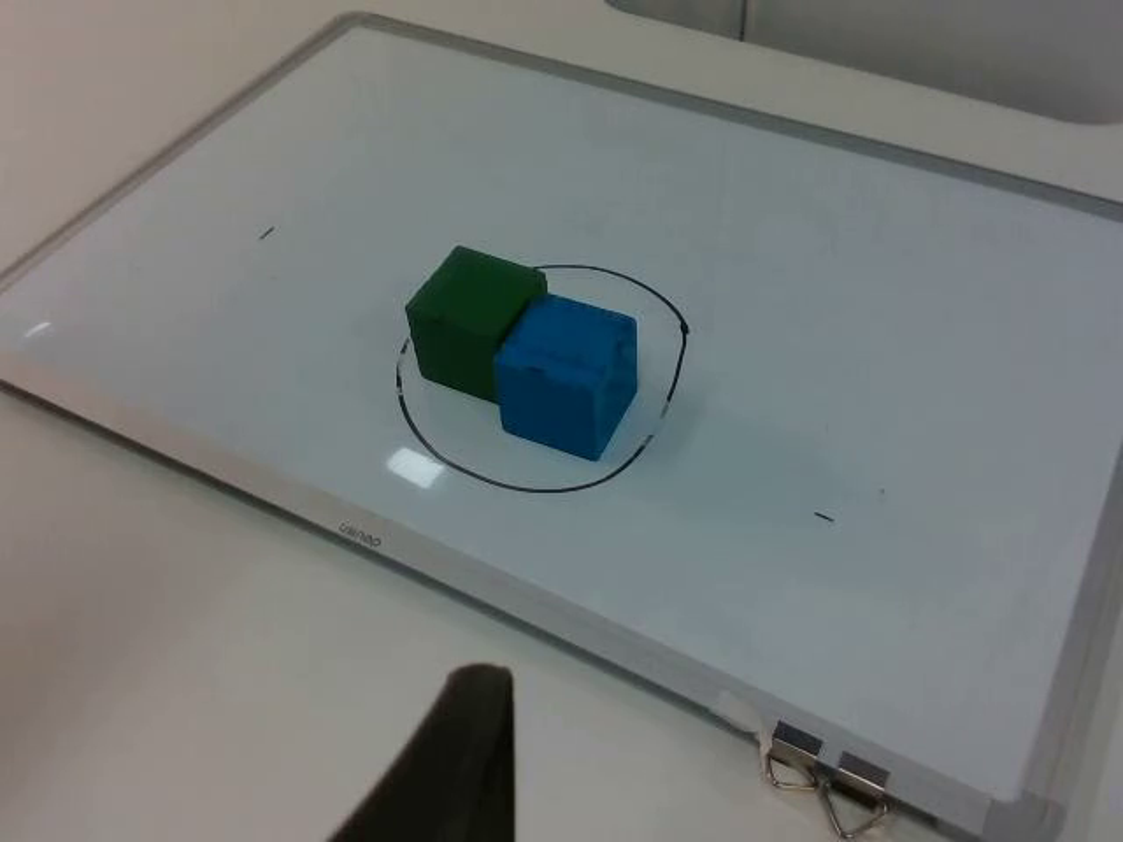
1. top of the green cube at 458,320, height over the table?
54 millimetres
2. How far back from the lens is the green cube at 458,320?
487 millimetres
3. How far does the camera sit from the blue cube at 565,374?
459 millimetres
